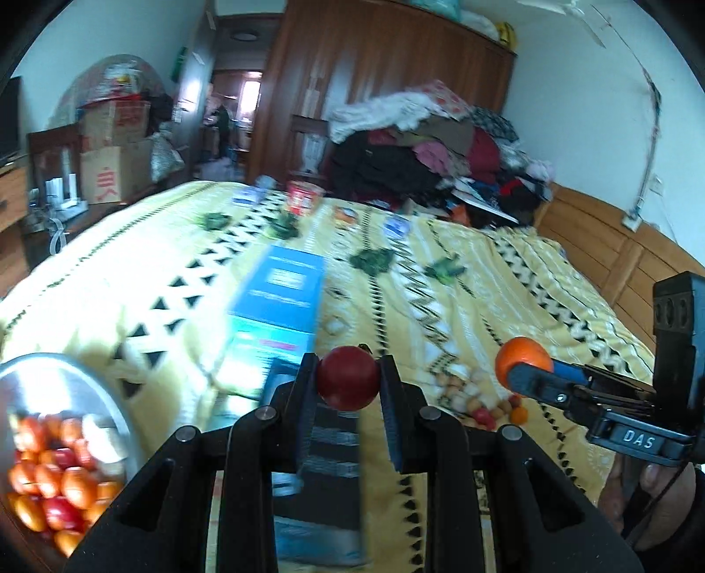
point [414, 85] depth (from camera) (m)	1.6
estimated depth of point [499, 187] (m)	1.4
depth reading for point [328, 143] (m)	1.7
